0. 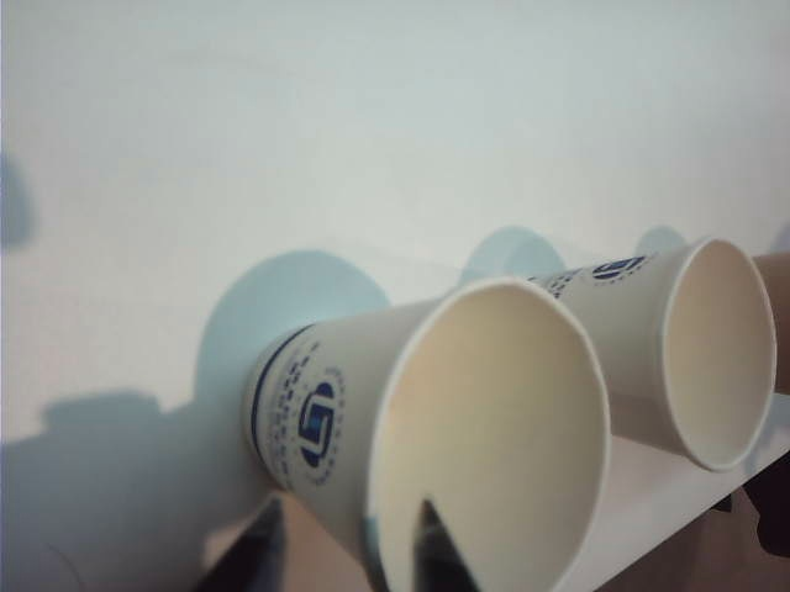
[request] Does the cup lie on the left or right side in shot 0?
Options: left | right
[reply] right
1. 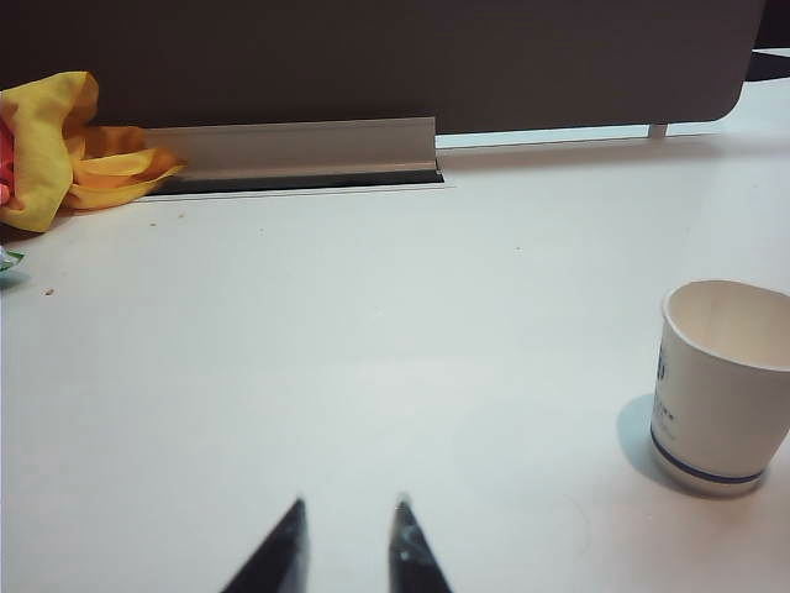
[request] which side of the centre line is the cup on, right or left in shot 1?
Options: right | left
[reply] right
